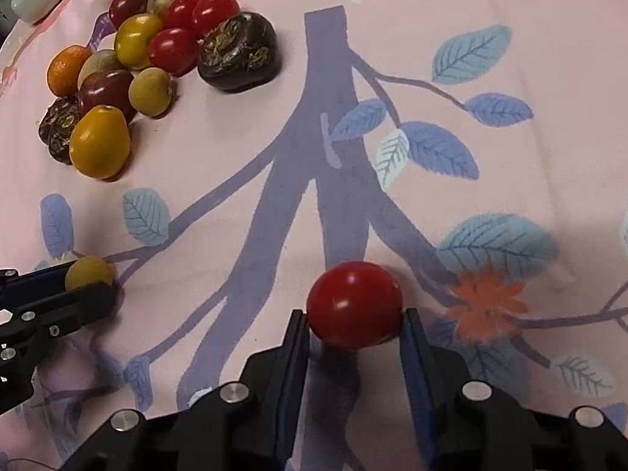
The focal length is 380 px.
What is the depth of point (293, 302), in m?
0.141
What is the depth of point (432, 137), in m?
0.150
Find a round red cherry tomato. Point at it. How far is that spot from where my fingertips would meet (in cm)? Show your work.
Where the fingertips would meet: at (360, 330), depth ≈ 12.9 cm
Round red cherry tomato: at (353, 304), depth ≈ 11.2 cm
Ahead = object depth - fingertip depth = 11.2 - 12.9 = -1.7 cm
Right of the fingertips ≈ -0.2 cm
Down from the fingertips ≈ -1.3 cm
Straight-line distance = √(ahead² + right² + down²) = √((-1.7)² + (-0.2)² + (-1.3)²) = 2.1 cm
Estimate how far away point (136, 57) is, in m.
0.196
